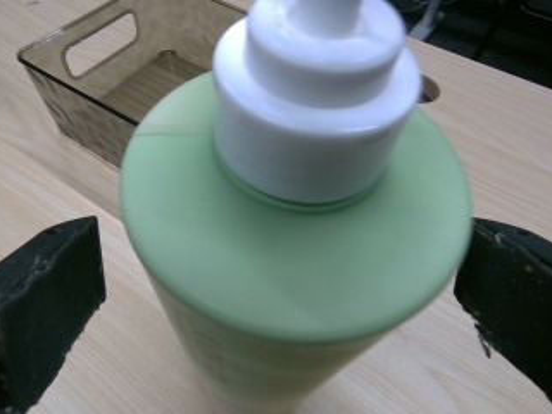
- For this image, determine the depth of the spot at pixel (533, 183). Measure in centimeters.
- about 33.4 cm
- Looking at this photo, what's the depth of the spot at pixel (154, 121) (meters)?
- about 0.089 m
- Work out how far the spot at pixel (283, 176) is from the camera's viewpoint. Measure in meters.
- about 0.068 m
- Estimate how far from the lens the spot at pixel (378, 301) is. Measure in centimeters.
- about 7.0 cm
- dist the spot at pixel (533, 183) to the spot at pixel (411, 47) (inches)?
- about 7.9 in
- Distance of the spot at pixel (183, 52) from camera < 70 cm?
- yes
